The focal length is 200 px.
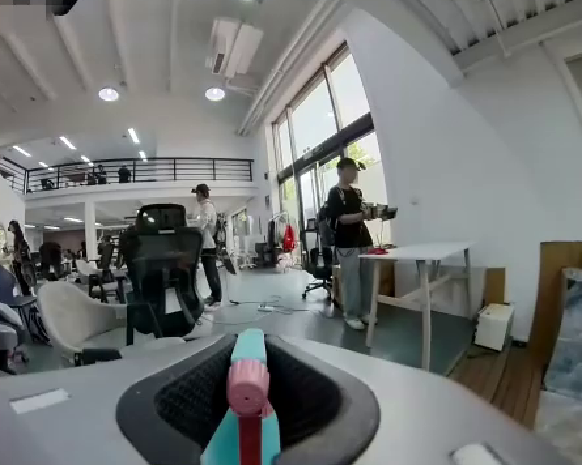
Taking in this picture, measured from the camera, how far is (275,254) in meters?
5.293

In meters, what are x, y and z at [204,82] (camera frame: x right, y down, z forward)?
(-2.450, -4.666, 4.816)

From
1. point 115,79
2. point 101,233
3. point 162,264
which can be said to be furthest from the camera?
point 101,233

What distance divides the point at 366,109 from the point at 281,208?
3.412 m

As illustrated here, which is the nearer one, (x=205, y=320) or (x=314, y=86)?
(x=205, y=320)

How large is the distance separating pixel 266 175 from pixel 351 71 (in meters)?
3.511

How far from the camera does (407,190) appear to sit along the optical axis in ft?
7.800

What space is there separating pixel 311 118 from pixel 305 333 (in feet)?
14.650

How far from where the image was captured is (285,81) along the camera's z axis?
13.894ft

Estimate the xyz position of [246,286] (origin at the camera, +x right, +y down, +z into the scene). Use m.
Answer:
(-0.821, 1.034, 3.576)

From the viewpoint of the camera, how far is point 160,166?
5022 millimetres

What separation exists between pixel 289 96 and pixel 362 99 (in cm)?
232.4

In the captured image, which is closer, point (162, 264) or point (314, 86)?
point (162, 264)

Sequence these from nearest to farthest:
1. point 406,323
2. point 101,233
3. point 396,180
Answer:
point 406,323 < point 396,180 < point 101,233

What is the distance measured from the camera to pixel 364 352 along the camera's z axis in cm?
141.3

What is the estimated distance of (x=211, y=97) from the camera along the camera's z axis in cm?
444.1

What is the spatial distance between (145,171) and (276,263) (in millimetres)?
4873

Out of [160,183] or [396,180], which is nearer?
[396,180]

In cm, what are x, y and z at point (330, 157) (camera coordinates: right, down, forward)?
(83.4, -153.5, 396.7)

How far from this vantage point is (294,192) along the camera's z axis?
199.32 inches

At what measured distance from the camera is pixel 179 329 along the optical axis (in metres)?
1.061

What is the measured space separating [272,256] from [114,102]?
7128 mm

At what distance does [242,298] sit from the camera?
2.873 meters
